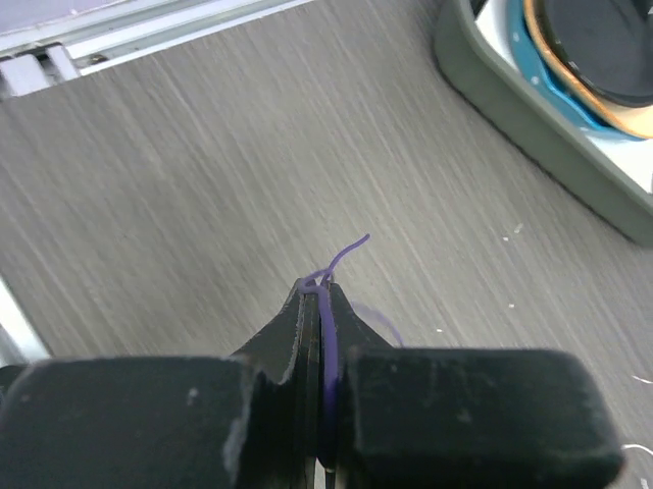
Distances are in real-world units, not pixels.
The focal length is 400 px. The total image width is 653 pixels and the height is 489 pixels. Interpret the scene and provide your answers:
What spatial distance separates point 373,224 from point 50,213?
20.6 cm

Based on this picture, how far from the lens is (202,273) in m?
0.252

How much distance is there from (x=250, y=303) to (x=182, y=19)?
0.208m

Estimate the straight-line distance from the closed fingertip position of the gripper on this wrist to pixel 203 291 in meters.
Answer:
0.126

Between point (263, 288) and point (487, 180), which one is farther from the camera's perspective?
point (487, 180)

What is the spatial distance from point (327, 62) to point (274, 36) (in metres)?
0.043

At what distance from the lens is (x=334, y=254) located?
0.924 ft

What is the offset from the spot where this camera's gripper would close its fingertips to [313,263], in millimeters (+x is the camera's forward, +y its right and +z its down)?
(127, -6, -7)

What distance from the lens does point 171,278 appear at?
0.806 feet

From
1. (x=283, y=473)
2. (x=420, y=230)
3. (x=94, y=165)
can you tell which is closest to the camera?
(x=283, y=473)

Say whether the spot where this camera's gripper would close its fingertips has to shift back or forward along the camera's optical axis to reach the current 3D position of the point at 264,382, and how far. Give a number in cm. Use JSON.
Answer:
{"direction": "back", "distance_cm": 10.9}

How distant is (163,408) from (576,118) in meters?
0.371

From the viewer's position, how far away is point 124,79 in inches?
10.08

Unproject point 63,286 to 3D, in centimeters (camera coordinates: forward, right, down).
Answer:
(22.7, -15.1, 2.3)

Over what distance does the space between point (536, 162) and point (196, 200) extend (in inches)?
11.56

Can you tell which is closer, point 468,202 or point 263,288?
point 263,288

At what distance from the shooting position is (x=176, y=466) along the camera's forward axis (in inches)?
1.13

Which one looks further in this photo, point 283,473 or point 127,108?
point 127,108

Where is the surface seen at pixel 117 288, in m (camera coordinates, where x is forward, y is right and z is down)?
(0.235, -0.124, 0.025)

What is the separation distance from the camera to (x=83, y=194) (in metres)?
0.238

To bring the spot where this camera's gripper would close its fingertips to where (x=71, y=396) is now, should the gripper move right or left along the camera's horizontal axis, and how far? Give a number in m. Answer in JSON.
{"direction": "left", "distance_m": 0.017}

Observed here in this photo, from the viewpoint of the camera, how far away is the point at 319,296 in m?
0.125

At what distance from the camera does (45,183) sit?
0.762ft

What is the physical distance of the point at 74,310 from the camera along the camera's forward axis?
0.227m

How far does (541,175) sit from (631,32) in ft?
0.425

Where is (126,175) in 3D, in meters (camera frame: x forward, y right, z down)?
(0.247, -0.125, -0.044)

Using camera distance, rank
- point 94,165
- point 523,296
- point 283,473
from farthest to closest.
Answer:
point 523,296
point 94,165
point 283,473
